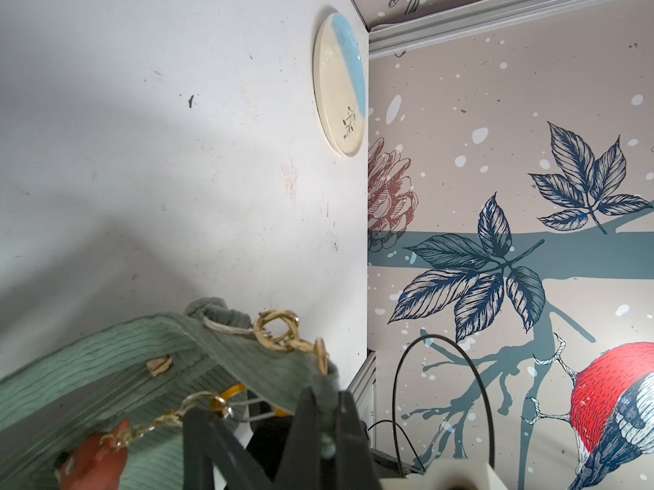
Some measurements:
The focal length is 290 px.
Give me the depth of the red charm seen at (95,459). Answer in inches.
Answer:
5.6in or so.
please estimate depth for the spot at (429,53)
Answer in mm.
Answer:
653mm or so.
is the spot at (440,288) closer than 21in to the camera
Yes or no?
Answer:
no
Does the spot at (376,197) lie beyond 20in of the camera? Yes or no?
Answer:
yes
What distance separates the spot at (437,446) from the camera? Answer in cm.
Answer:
73.6cm from the camera.
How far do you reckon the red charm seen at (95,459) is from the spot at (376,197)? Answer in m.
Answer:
I'd say 0.678m.
